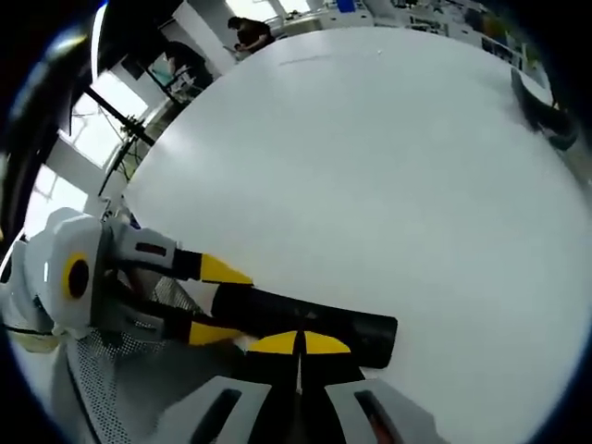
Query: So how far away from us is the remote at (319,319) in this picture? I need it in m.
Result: That's 0.125 m.
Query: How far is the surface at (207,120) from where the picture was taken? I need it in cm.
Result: 37.7 cm, roughly.
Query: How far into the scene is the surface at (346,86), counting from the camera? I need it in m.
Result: It's about 0.234 m away.
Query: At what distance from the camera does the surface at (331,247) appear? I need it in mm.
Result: Looks like 154 mm.
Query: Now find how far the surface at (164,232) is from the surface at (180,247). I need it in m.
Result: ~0.070 m
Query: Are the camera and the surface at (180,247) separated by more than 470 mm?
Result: No
